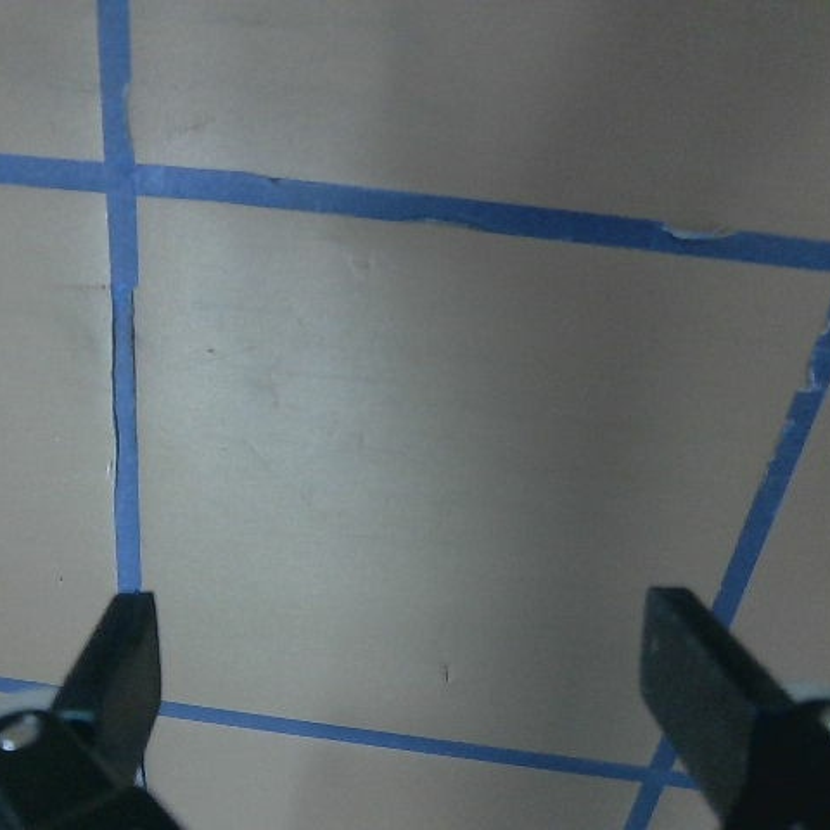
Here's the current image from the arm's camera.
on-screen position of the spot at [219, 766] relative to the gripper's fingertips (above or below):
below
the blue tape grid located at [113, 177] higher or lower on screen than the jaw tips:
higher
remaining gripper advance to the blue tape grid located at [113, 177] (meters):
0.125
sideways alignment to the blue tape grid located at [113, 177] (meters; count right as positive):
-0.089
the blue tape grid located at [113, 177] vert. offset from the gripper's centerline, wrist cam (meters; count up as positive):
+0.092
